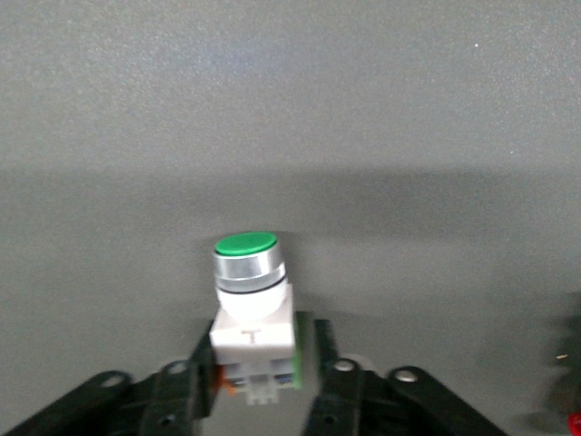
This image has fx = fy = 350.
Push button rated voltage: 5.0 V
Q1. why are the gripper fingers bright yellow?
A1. They aren't yellow, the gripper fingers are black.

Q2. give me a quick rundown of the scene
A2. A push button with a green cap, a silver ring and a white body sits between two black gripper fingers at the bottom of the view. Behind it is a mostly empty grey surface with a soft shadow across it. Something dark with a bit of red is partly visible at the lower right edge.

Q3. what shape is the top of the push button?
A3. It's round, like a flat disc.

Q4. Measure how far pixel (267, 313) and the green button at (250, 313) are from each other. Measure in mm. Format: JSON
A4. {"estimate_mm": 7}

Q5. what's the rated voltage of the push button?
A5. The push button is rated at 5.0 V.

